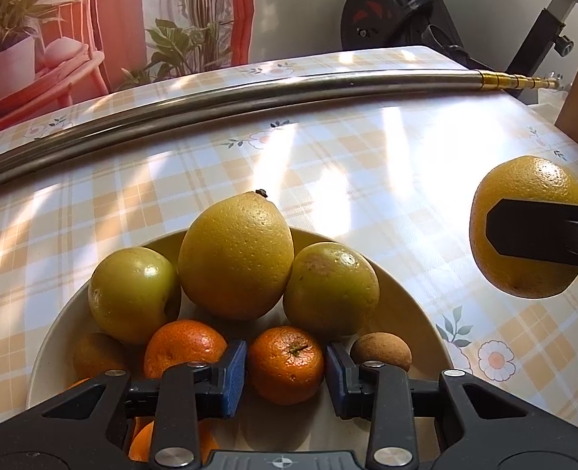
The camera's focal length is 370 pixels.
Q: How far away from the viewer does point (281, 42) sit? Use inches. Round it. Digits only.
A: 54
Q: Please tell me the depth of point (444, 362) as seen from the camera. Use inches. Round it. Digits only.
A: 6
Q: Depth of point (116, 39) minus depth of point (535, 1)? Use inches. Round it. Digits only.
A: -8
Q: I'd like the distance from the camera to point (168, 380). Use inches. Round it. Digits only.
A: 3
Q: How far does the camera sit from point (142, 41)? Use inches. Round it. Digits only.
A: 27
